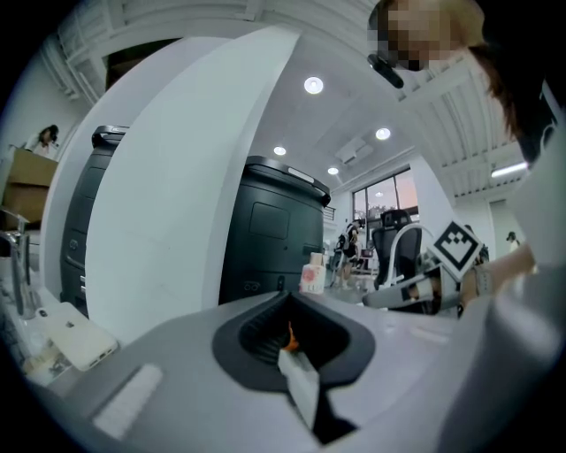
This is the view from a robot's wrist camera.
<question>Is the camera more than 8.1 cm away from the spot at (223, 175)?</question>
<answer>Yes</answer>
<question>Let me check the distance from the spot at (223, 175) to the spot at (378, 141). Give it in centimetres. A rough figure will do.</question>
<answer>About 623 cm.</answer>
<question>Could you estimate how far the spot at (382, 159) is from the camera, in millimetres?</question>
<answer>About 4621 mm.</answer>
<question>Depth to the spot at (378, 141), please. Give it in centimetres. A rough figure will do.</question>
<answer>Close to 399 cm.</answer>
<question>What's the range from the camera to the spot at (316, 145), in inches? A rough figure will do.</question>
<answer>Looks like 198 in.</answer>
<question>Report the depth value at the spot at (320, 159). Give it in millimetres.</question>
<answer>The camera is 5697 mm from the spot at (320, 159).</answer>
